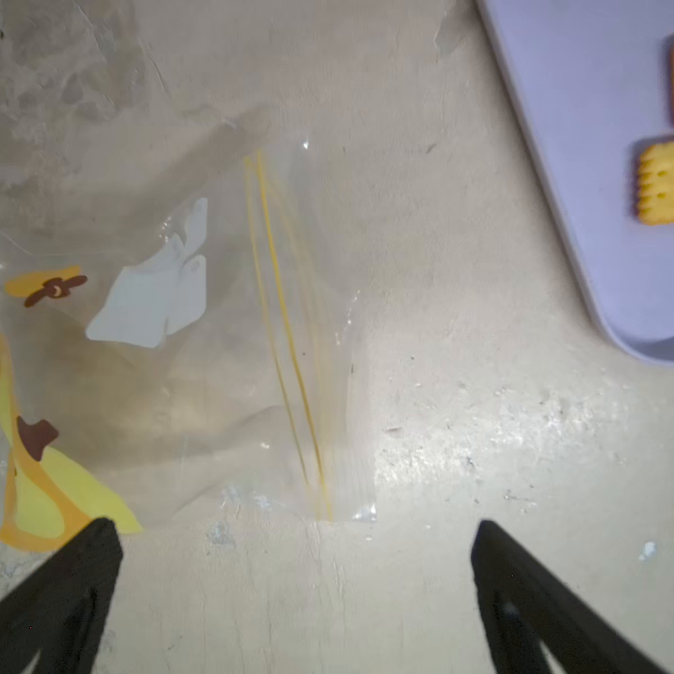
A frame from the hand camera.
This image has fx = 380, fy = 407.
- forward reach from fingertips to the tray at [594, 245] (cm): 11.4
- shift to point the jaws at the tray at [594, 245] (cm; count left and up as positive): (-14.0, 4.0)
